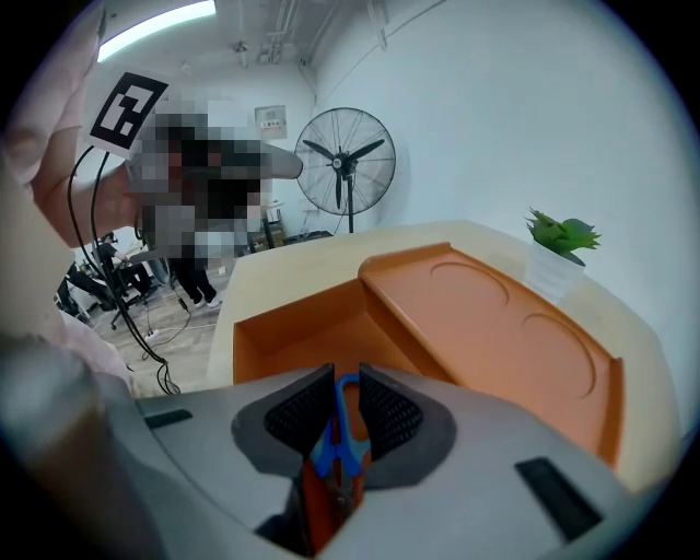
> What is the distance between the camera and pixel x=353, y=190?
Roughly 114.1 centimetres.
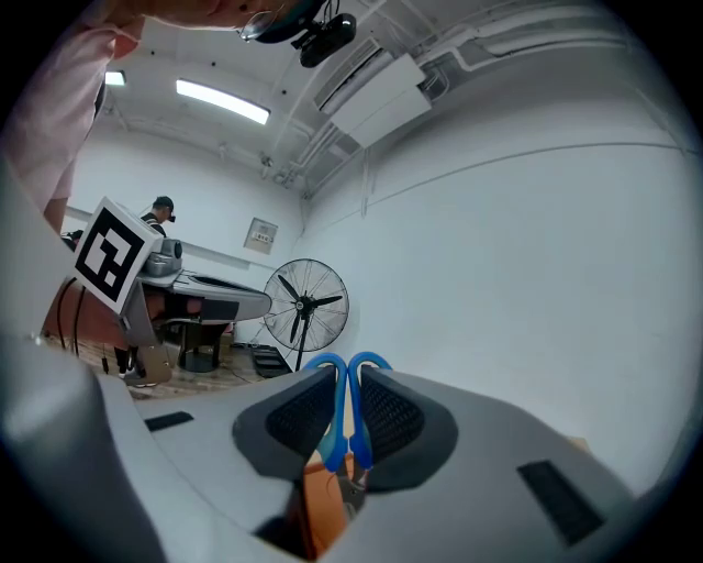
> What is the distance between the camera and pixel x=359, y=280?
Roughly 137.2 centimetres.
